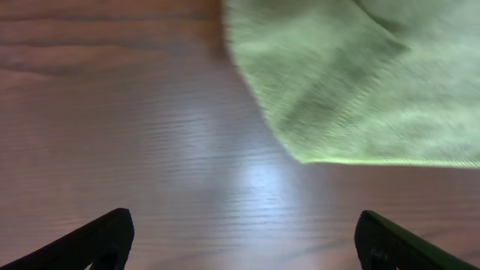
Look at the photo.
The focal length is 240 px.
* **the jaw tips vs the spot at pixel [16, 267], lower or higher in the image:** higher
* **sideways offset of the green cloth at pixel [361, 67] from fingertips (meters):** 0.08 to the right
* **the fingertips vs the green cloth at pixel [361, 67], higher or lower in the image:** lower
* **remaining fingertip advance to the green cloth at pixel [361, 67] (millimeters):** 88
